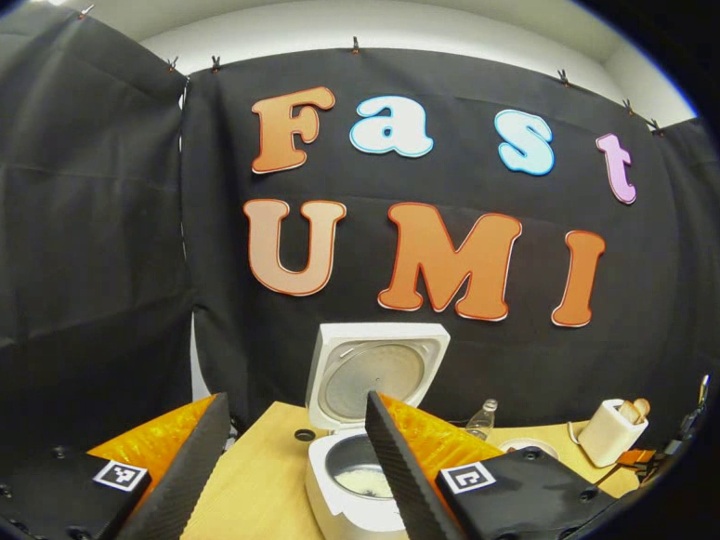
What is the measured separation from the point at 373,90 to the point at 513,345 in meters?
0.931

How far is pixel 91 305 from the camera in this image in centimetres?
50.3

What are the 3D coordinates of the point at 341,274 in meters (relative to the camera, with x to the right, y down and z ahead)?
(-0.051, 0.014, 0.814)

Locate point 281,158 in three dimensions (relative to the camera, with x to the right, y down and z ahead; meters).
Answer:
(-0.222, -0.389, 0.822)

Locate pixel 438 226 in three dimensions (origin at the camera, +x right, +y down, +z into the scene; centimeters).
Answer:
(20.7, -12.6, 74.2)

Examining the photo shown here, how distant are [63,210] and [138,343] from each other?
1.603 feet

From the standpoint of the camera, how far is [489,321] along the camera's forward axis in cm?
74.8

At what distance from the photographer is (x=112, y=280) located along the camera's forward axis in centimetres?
58.4

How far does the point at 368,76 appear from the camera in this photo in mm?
758

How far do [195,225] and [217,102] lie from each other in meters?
0.554

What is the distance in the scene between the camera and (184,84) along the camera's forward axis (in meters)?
0.825

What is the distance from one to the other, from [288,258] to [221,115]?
2.188ft

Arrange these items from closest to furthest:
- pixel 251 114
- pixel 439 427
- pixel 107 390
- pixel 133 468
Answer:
pixel 133 468, pixel 439 427, pixel 107 390, pixel 251 114

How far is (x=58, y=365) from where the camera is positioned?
0.374m

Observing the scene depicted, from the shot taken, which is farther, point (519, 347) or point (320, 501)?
point (519, 347)

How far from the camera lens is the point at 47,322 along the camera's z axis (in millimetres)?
362

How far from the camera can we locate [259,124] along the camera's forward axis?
0.825 metres

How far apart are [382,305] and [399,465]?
706mm

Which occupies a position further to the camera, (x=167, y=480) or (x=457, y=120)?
(x=457, y=120)

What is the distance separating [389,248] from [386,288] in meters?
0.119

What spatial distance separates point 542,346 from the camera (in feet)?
2.399

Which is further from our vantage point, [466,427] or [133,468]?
[466,427]

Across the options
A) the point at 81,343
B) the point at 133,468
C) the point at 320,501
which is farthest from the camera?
the point at 81,343
